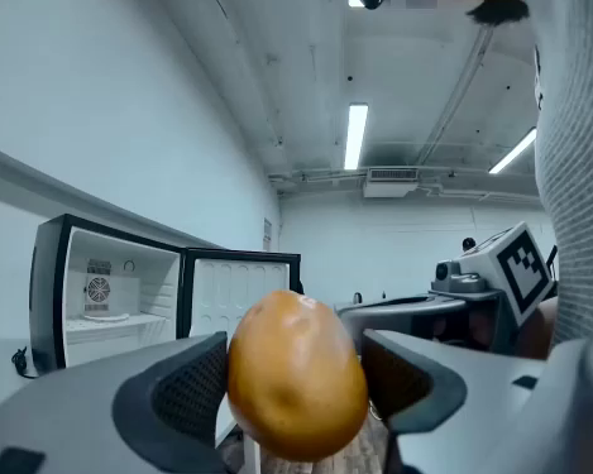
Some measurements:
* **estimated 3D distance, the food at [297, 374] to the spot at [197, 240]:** 6.2 ft
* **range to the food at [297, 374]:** 0.2 ft
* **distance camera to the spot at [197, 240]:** 5.6 ft
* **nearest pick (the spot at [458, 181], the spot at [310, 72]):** the spot at [310, 72]
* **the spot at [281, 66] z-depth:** 5.9 ft
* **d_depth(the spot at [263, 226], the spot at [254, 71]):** 5.7 ft
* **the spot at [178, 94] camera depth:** 4.1 ft
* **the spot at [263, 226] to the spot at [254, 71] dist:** 7.8 ft
